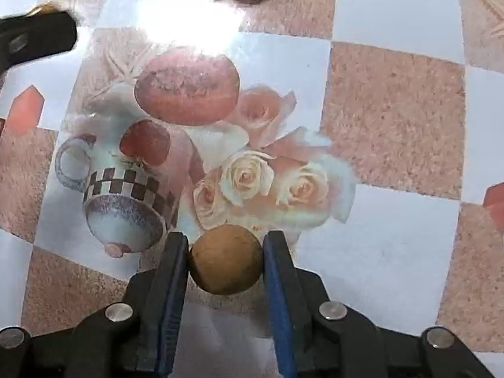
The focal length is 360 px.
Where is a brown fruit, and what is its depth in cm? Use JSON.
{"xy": [225, 260], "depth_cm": 10.7}
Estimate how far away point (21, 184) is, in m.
0.181
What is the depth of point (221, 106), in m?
0.161
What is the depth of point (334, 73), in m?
0.151
